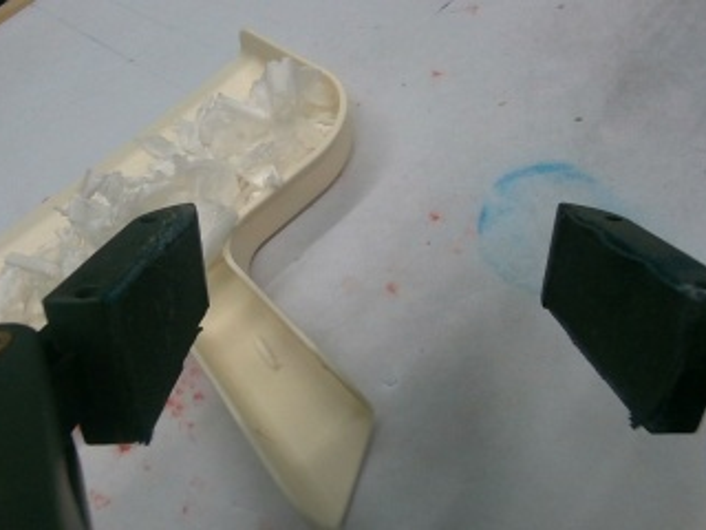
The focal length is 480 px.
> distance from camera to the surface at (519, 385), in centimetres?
12.4 cm
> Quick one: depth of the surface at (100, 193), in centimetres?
14.0 cm
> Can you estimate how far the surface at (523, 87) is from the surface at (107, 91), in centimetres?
20.7 cm
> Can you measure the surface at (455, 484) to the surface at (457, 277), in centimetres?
5.8 cm
